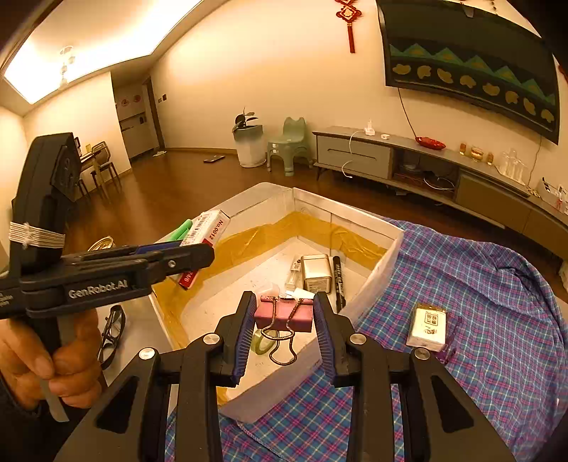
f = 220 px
I need to know which is nearer the camera, the long low media console at (419, 167) or the pink clip at (284, 315).
[A] the long low media console
[B] the pink clip
B

I'd like the distance from the camera to the white box at (369, 284).
[A] 12.4 cm
[B] 22.1 cm
[C] 7.0 cm
B

Report the depth value at the spot at pixel (241, 223).
[A] 35.7 cm
[B] 21.7 cm
A

How much distance separates the camera from the spot at pixel (292, 307)?
[A] 5.5 cm
[B] 11.5 cm
[C] 24.0 cm
B

Compare the depth of the spot at pixel (366, 63) and the spot at pixel (230, 191); which is closer to the camera?
[A] the spot at pixel (230, 191)
[B] the spot at pixel (366, 63)
B

The spot at pixel (275, 137) is how far from the camera?
[A] 223.3 cm
[B] 78.4 cm
[C] 111.2 cm
[D] 157.5 cm
A

